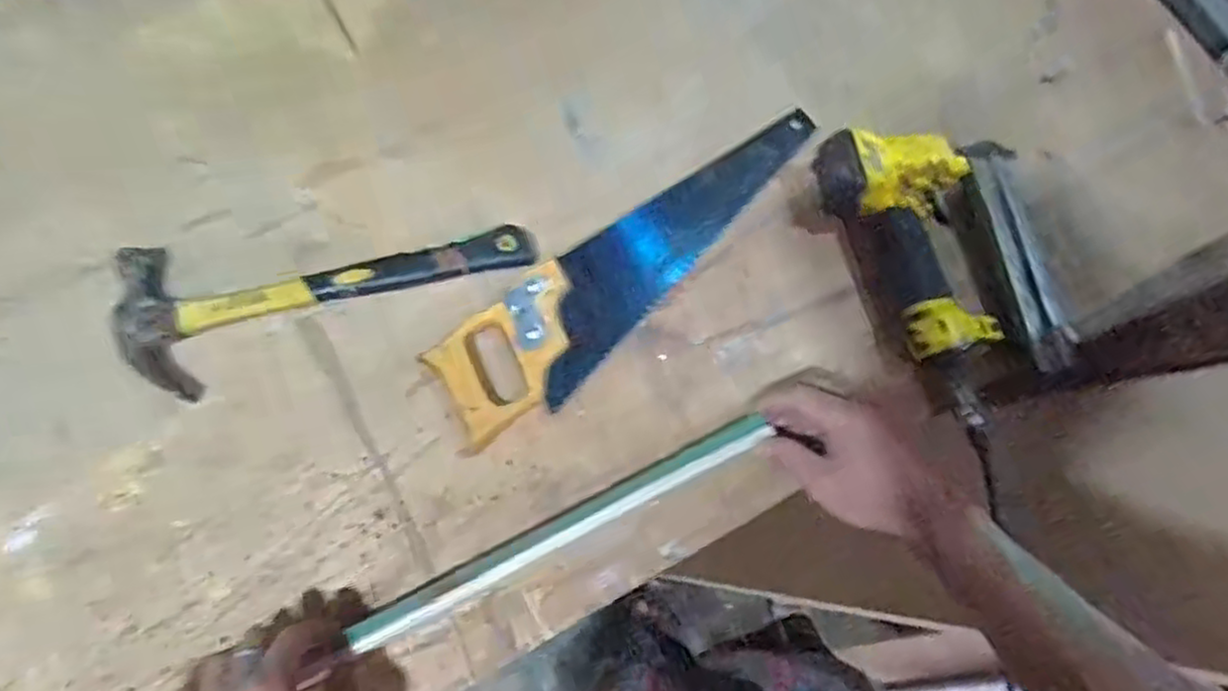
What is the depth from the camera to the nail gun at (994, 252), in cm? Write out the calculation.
Edges: (842, 129), (977, 426)
True size parallel to the image plane ≈ 27.0 cm
Size in pixels = √((977 − 842)² + (426 − 129)²) = 326 px
Focal length ≈ 720 px
Distance = focal length × true size / size in pixels = 720 × 27.0 / 326 = 59.6 cm
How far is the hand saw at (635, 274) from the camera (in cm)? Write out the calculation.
Edges: (452, 407), (814, 129)
True size parallel to the image plane ≈ 38.2 cm
Size in pixels = √((814 − 452)² + (407 − 129)²) = 456 px
Distance = focal length × true size / size in pixels = 720 × 38.2 / 456 = 60.3 cm
